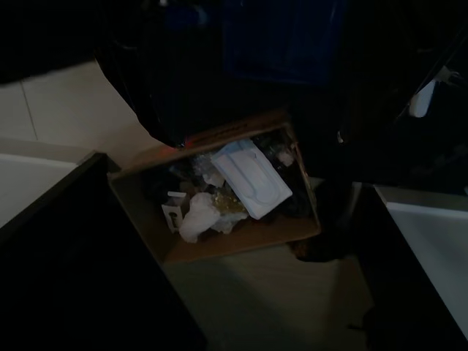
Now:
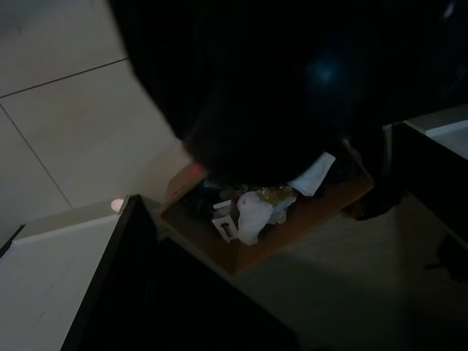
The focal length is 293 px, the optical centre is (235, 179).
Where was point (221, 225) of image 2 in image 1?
[170, 213]
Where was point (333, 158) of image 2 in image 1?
[291, 192]
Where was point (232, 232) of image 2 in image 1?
[178, 224]
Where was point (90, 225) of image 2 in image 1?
[46, 164]
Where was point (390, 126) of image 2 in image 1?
[360, 185]
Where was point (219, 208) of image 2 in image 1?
[173, 197]
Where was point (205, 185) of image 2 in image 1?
[170, 170]
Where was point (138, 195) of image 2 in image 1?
[105, 154]
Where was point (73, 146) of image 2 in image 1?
[60, 83]
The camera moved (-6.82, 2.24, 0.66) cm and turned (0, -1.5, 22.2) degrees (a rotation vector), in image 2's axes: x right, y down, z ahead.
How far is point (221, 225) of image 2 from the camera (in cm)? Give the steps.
Match in image 1: (170, 213)
Lens distortion: small
Corrected for the turn = (170, 213) rotated by (0, 1.5, -22.2) degrees = (195, 233)
Shift in x = 195 − 221 = -26 px
Pixels from centre = 195 − 235 = -40 px
Depth = (focal length × move right − pixels from centre × move ahead) / shift = (293 × (-6.82) − (-40) × 0.66) / (-26) = (-1998.26 − (-26.4)) / (-26) = -1971.86 / (-26) = 75.8 cm
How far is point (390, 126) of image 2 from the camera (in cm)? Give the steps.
Match in image 1: (360, 185)
Lens distortion: small
Corrected for the turn = (360, 185) rotated by (0, 1.5, -22.2) degrees = (362, 135)
Shift in x = 362 − 390 = -28 px
Pixels from centre = 362 − 235 = 127 px
Depth = (focal length × move right − pixels from centre × move ahead) / shift = (293 × (-6.82) − 127 × 0.66) / (-28) = (-1998.26 − 83.82) / (-28) = -2082.08 / (-28) = 74.4 cm
